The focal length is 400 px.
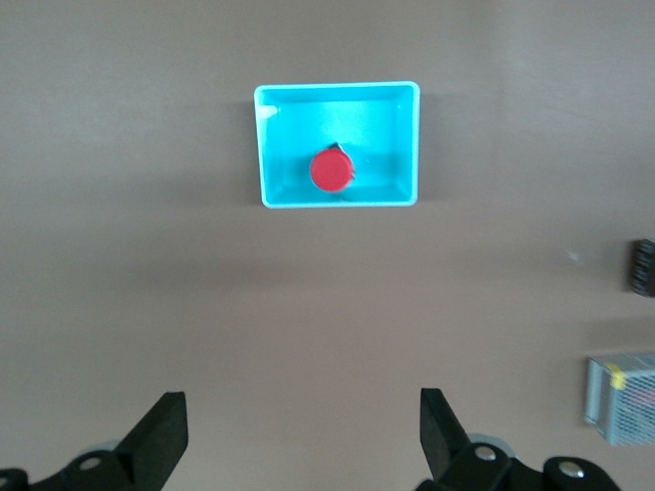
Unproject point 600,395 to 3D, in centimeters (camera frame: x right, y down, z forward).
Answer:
(32.6, 17.6, 47.6)

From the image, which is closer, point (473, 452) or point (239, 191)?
point (473, 452)

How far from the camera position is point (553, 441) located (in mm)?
519

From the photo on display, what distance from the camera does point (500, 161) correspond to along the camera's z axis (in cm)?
42.3

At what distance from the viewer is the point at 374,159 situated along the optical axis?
427mm

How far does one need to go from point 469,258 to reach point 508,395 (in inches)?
7.66

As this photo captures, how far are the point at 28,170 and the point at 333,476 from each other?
0.544 metres

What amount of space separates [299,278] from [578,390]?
380 millimetres

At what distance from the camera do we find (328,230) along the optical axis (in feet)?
1.483

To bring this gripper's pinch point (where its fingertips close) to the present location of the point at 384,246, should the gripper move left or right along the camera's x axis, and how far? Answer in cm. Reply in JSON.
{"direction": "right", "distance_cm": 7.2}

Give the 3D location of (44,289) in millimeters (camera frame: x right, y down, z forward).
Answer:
(-354, 50, 487)

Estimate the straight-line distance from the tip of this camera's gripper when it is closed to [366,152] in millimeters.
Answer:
314

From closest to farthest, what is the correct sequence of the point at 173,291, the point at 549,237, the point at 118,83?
the point at 118,83 < the point at 549,237 < the point at 173,291

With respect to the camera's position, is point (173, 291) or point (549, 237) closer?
point (549, 237)

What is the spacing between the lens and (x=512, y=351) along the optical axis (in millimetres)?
485

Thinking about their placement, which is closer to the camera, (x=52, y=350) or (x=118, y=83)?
(x=118, y=83)

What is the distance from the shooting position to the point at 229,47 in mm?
402

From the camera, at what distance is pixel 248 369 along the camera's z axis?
507 millimetres

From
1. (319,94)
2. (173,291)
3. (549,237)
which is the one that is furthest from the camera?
(173,291)

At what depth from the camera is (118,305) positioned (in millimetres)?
488

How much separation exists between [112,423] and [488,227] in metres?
0.554

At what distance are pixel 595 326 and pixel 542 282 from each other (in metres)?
0.090

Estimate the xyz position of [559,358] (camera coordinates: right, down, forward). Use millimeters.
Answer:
(282, 134, 486)

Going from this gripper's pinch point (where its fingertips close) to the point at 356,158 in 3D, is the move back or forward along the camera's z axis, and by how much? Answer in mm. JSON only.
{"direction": "forward", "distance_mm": 263}

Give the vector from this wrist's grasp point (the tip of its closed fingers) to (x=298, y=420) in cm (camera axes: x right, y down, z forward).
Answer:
(-3.3, 16.5, 36.1)

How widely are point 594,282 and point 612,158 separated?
5.58 inches

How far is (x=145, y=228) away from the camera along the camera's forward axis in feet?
1.507
